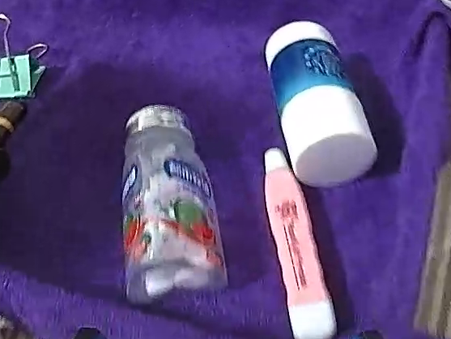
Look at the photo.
Query: Starting above the candy bottle at (172, 204), does the gripper need to move left in the image to reach the pink tube?
Result: no
Query: Sweeping a vertical line from the image's left edge toward its right, would it reach the pink tube before the candy bottle at (172, 204)?
Result: no
